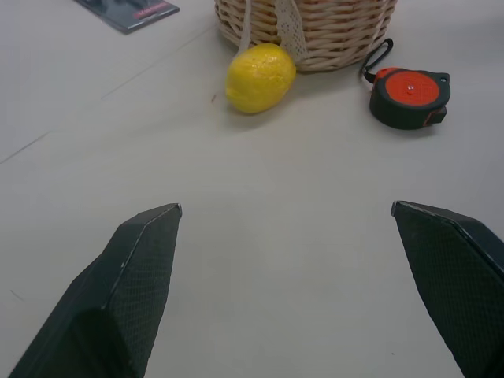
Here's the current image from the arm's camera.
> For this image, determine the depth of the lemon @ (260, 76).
25.6 cm
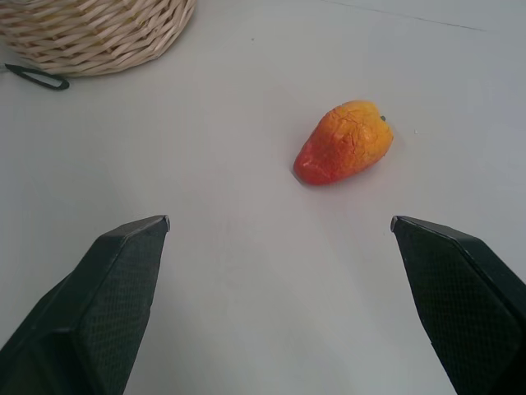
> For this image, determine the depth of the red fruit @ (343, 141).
21.1 cm
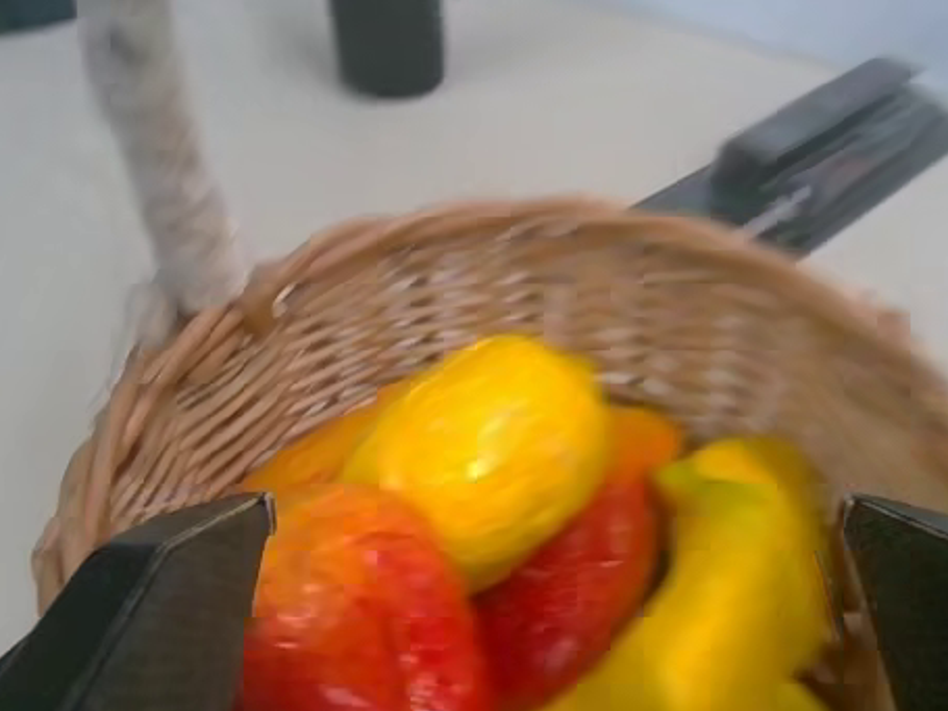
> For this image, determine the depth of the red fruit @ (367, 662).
15.0 cm
